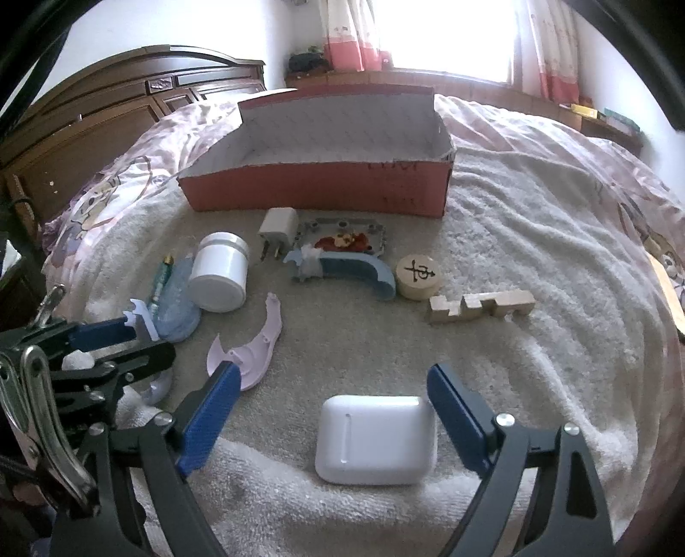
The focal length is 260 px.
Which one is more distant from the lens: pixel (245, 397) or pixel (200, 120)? pixel (200, 120)
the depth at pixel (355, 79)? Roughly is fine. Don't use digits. one thousand seven hundred forty-nine millimetres
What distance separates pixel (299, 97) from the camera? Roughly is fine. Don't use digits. two hundred seventy-nine millimetres
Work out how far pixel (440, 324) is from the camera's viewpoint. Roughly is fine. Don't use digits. one hundred forty-seven millimetres
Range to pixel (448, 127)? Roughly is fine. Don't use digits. three hundred fifty-three millimetres
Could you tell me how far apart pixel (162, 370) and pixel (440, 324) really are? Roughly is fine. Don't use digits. one hundred seventy-one millimetres
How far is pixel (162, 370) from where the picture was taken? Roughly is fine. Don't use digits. one hundred thirty-one millimetres
